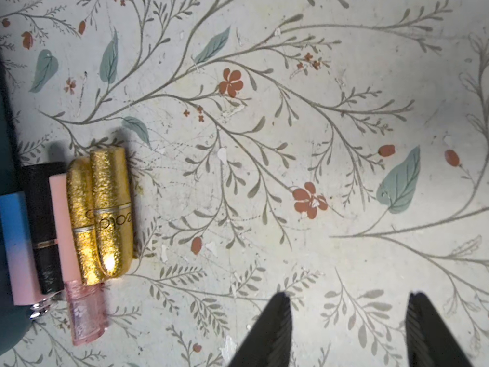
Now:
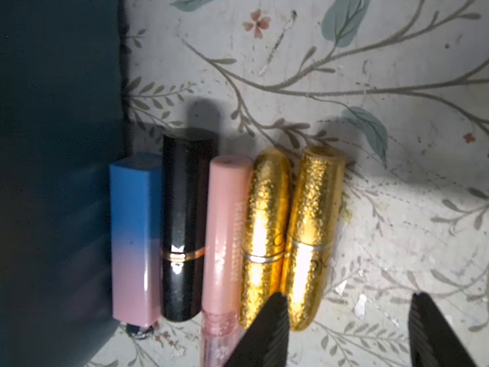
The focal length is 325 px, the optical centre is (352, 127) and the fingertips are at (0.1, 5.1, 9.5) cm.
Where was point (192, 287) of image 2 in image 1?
[54, 266]
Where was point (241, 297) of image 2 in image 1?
[79, 264]
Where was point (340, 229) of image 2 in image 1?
[138, 201]
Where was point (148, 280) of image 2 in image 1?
[29, 269]
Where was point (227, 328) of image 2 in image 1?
[80, 291]
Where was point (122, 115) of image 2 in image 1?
[14, 168]
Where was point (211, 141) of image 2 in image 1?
[56, 165]
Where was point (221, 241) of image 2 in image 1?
[63, 227]
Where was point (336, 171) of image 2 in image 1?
[115, 157]
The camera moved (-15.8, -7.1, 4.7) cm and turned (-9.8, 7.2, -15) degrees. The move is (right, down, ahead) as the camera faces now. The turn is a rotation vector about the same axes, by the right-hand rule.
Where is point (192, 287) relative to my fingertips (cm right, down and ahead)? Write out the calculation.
In image 1: (54, 266)
Lens distortion: small
Without the rotation = (54, 266) rotated by (9.8, -7.2, 15) degrees = (-39, 126)
Shift in x = -39 - 192 = -231 px
Pixels from centre = -39 - 352 = -391 px
Depth = (focal length · move right - pixels from centre · move ahead) / shift = (325 · (-15.8) - (-391) · 4.7) / (-231) = (-5135 - (-1837.7)) / (-231) = -3297.3 / (-231) = 14.3 cm
Right of the camera ≈ -7.0 cm
Down from the camera ≈ 6.6 cm
Offset = (right, down, depth) - fingertips = (-7.0, 6.6, 14.3) - (0.1, 5.1, 9.5) = (-7.1, 1.5, 4.8) cm
Between the fingers? no
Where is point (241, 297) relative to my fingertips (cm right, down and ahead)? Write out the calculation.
In image 1: (79, 264)
Lens distortion: small
Without the rotation = (79, 264) rotated by (9.8, -7.2, 15) degrees = (-8, 131)
Shift in x = -8 - 241 = -249 px
Pixels from centre = -8 - 352 = -360 px
Depth = (focal length · move right - pixels from centre · move ahead) / shift = (325 · (-15.8) - (-360) · 4.7) / (-249) = (-5135 - (-1692)) / (-249) = -3443 / (-249) = 13.8 cm
Right of the camera ≈ -4.7 cm
Down from the camera ≈ 6.8 cm
Offset = (right, down, depth) - fingertips = (-4.7, 6.8, 13.8) - (0.1, 5.1, 9.5) = (-4.8, 1.7, 4.3) cm
Between the fingers? no
